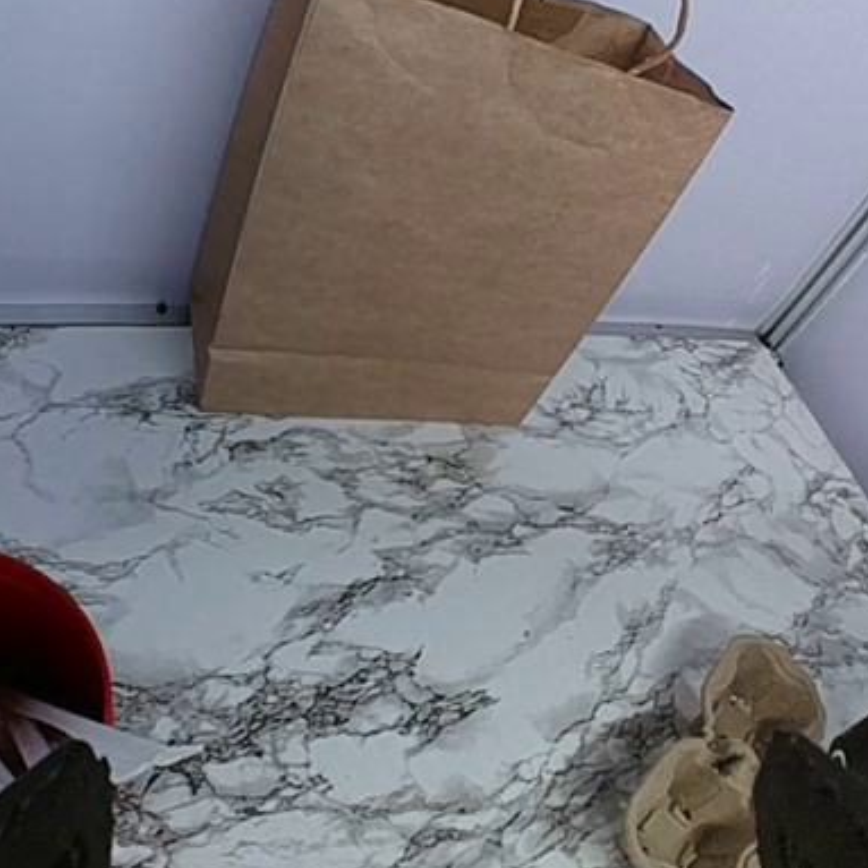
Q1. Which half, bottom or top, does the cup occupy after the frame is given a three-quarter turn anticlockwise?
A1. top

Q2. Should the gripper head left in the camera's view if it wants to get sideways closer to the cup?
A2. yes

